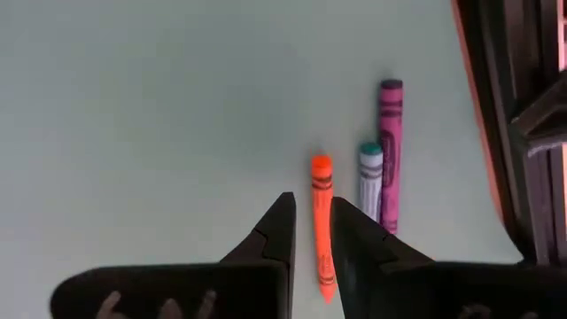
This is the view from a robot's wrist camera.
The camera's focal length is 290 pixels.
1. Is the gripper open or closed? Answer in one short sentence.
The gripper is open, with a gap between its fingers.
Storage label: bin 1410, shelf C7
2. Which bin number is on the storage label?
Bin 1410
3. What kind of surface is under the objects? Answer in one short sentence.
They are on a plain, smooth, light grey surface.
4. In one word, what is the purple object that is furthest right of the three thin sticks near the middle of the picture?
Crayon
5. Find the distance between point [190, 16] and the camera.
about 0.095 metres
